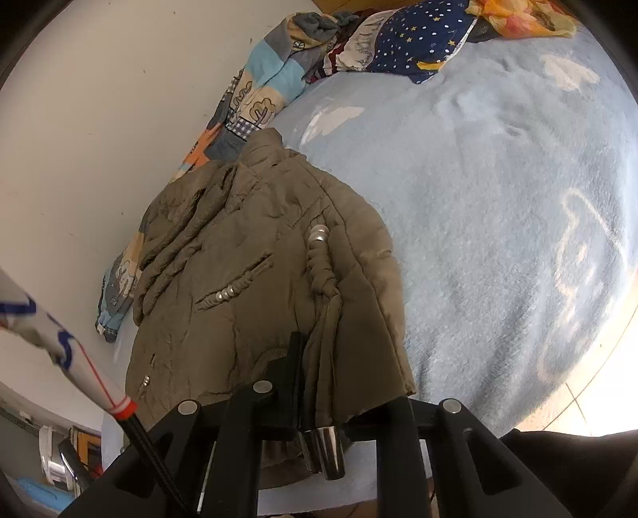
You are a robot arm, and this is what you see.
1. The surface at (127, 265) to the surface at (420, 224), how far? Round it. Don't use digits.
one hundred twelve centimetres
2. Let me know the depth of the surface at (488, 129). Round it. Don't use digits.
fifteen centimetres
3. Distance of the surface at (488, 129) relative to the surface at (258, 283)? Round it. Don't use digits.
twenty-five centimetres
